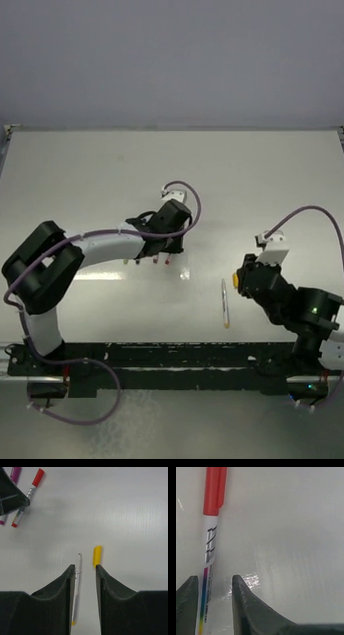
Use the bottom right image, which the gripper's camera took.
(1) Is it the red pen seen at (212, 518) or pixel (338, 494) that's closer to the camera?
A. the red pen seen at (212, 518)
B. pixel (338, 494)
Solution: A
(2) Along the viewing direction, how far away is pixel (331, 550)?
A. 18.7cm
B. 11.6cm
C. 30.1cm
D. 7.2cm
Solution: A
(3) Give the depth of pixel (282, 501) relative to the camera.
A. 4.6cm
B. 2.4cm
C. 16.6cm
D. 8.7cm
Solution: C
(4) How far away does pixel (334, 563) sit from the point where this was shot?
A. 11.6cm
B. 19.0cm
Solution: B
(5) Camera distance of pixel (213, 626)?
A. 35.4cm
B. 17.1cm
Solution: B
